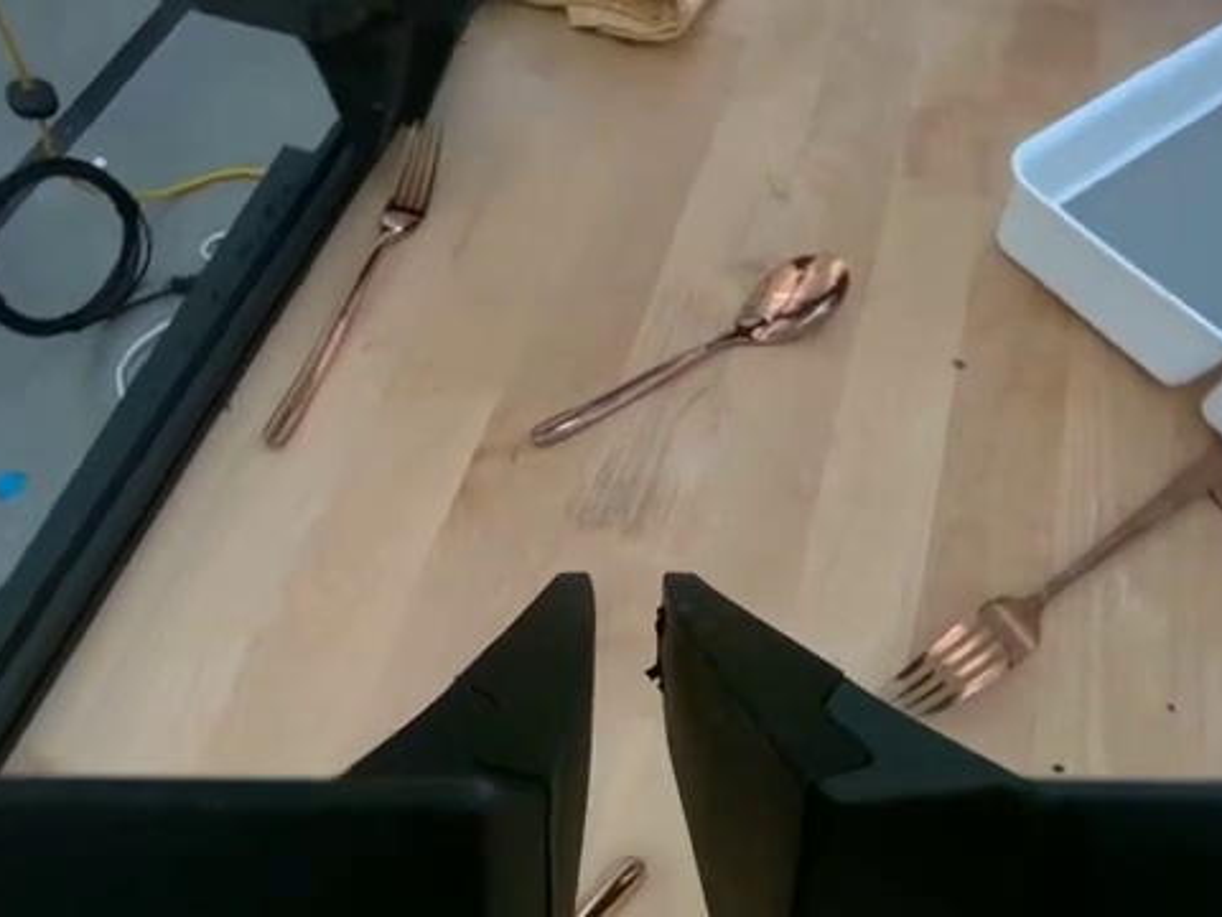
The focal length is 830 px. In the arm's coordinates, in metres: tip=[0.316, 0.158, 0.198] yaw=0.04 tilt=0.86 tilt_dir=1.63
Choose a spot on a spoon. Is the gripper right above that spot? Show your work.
Spoon: pixel (795, 296)
Spot straight below the gripper: (605, 805)
Offset right in the picture ≈ 0.092 m
Offset up in the picture ≈ 0.212 m
Picture right, in the arm's axes = (cos(yaw), sin(yaw)) = (cos(0.04), sin(0.04)) = (0.999, 0.040)
Picture up, in the arm's axes = (-sin(yaw), cos(yaw)) = (-0.040, 0.999)
Move = offset right × picture right + offset up × picture up = 0.092 × (0.999, 0.040) + 0.212 × (-0.040, 0.999) = (0.083, 0.215) m
New position = tip + move = (0.316, 0.158) + (0.083, 0.215) = (0.399, 0.373) m
Distance to move = √(0.083² + 0.215²) = 0.230 m
Lined up (within 0.02 m)? 0.230 ≥ 0.02, so no
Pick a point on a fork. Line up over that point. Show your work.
Fork: pixel (421, 136)
Spot straight below the gripper: (605, 805)
Offset right in the picture ≈ -0.087 m
Offset up in the picture ≈ 0.325 m
Picture right, in the arm's axes = (cos(yaw), sin(yaw)) = (cos(0.04), sin(0.04)) = (0.999, 0.040)
Picture up, in the arm's axes = (-sin(yaw), cos(yaw)) = (-0.040, 0.999)
Move = offset right × picture right + offset up × picture up = -0.087 × (0.999, 0.040) + 0.325 × (-0.040, 0.999) = (-0.100, 0.321) m
New position = tip + move = (0.316, 0.158) + (-0.100, 0.321) = (0.216, 0.479) m
Distance to move = √((-0.100)² + 0.321²) = 0.336 m
Already lined up (within 0.02 m)? 0.336 ≥ 0.02, so no
